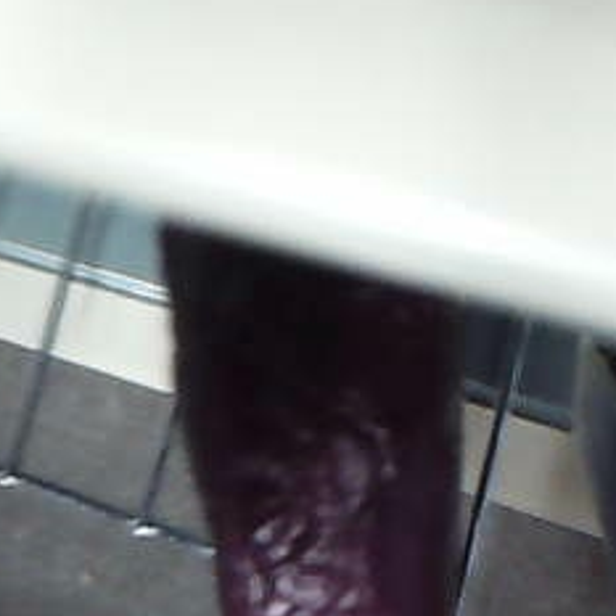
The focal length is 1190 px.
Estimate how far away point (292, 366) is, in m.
0.125
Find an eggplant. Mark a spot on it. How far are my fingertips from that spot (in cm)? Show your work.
Where the fingertips would meet: pixel (242, 434), depth ≈ 12.3 cm
Eggplant: pixel (313, 371), depth ≈ 12.4 cm
Ahead = object depth - fingertip depth = 12.4 - 12.3 = 0.1 cm
Right of the fingertips ≈ 0.7 cm
Down from the fingertips ≈ -0.6 cm
Straight-line distance = √(ahead² + right² + down²) = √(0.1² + 0.7² + (-0.6)²) = 0.9 cm
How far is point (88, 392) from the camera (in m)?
0.269
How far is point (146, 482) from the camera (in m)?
0.261
